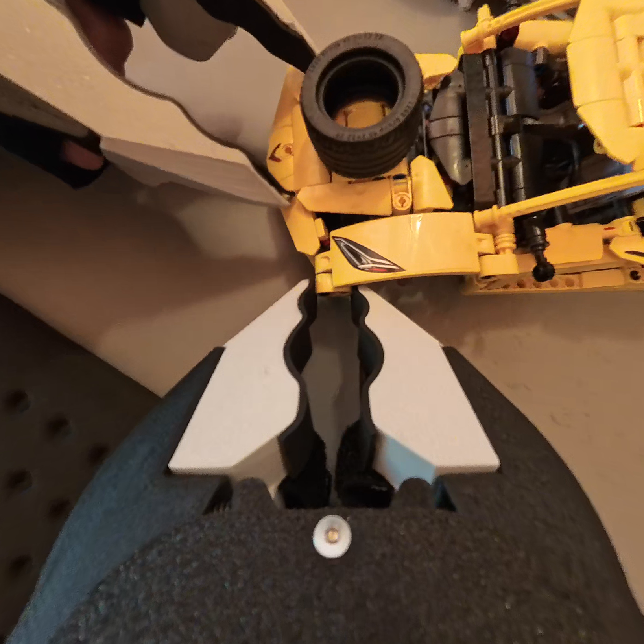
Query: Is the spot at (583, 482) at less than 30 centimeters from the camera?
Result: Yes
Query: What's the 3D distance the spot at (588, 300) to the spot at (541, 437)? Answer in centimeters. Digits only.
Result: 13.2
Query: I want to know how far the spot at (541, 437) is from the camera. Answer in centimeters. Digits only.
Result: 6.7
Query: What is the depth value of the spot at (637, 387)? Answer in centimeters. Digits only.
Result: 14.9
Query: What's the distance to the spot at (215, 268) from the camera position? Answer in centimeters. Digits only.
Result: 16.8
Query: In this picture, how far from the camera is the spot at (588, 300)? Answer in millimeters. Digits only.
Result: 156
